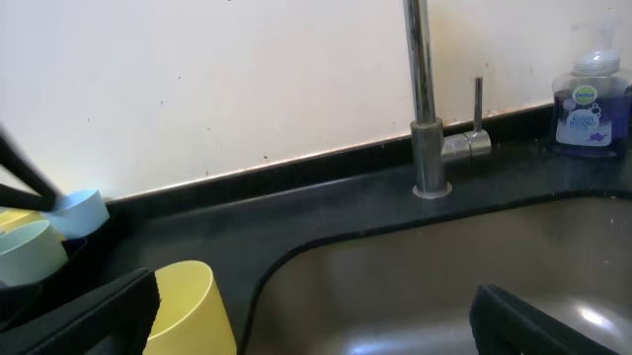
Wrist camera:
Operator: When rendering a z-buffer whose values increase with distance from the camera, which has the larger value, the faucet or the yellow cup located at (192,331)?
Robot: the faucet
Operator: To line the faucet up vertically with the yellow cup in the picture, must the faucet slide to the left?
Robot: yes
Operator: Suppose two grippers wait at opposite side edges of the image. Which one, right or left, has the shorter reach to the yellow cup?
Robot: left
Operator: If a cord tied at the lens exactly reached the faucet, would it be too short for the yellow cup?
Robot: no
